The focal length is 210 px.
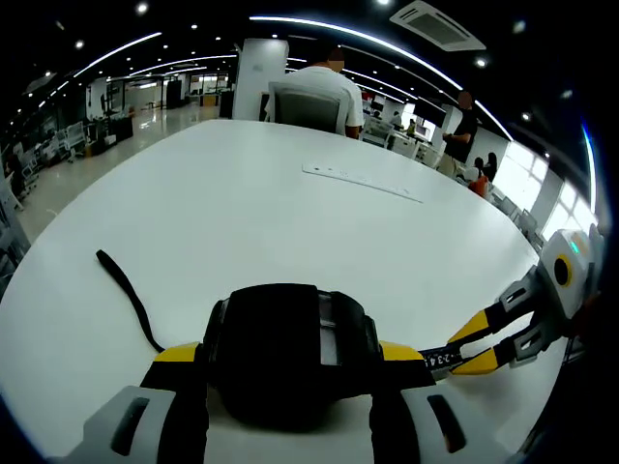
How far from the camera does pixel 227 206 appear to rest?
0.25 metres

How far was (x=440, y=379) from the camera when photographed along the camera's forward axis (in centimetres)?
12.2

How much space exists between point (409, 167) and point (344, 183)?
0.40m

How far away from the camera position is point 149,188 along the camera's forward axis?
26.3 cm

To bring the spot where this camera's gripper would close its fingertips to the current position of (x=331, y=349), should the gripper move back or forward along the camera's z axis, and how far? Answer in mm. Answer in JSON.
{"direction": "back", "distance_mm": 47}

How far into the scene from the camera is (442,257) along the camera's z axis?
0.25 meters

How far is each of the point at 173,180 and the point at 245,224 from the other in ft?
0.60

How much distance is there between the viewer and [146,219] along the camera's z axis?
0.21m

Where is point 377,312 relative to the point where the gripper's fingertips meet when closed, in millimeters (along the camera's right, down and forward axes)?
(67, 5, 55)

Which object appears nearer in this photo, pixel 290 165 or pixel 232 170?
pixel 232 170

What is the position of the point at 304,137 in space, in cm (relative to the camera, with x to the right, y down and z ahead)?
(1.0, -33.5, 58.9)

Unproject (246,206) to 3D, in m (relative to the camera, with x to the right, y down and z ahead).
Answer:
(-0.071, -0.048, 0.256)

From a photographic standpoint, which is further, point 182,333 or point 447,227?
point 447,227

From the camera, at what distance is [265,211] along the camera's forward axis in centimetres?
25.5

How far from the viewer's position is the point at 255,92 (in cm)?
362.7

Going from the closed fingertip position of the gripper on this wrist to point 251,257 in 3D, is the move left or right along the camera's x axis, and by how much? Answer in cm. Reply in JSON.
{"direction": "left", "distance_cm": 5.1}

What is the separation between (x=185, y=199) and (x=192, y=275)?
0.454 ft

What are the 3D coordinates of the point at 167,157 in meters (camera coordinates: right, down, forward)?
(-0.300, -0.195, 0.361)

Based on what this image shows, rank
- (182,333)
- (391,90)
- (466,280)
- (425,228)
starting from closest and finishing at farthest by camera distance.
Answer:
(182,333), (466,280), (425,228), (391,90)

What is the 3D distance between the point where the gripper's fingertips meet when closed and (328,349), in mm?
52

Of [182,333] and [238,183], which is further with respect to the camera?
[238,183]

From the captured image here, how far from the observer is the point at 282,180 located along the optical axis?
1.079 feet

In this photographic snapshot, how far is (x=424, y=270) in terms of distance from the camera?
222 millimetres

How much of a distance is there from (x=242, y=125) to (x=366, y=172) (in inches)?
20.22

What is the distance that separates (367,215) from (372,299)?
147 mm

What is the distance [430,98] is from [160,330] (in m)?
7.57

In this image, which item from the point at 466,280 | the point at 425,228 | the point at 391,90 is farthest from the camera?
the point at 391,90
